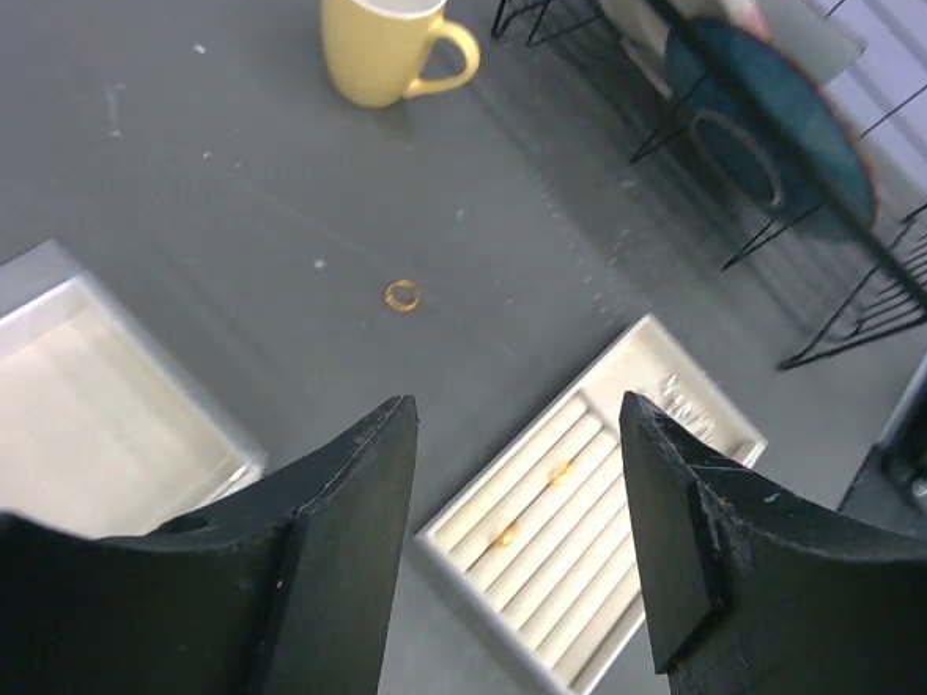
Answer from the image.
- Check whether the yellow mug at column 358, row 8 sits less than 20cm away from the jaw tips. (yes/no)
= no
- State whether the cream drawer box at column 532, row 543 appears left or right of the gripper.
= right
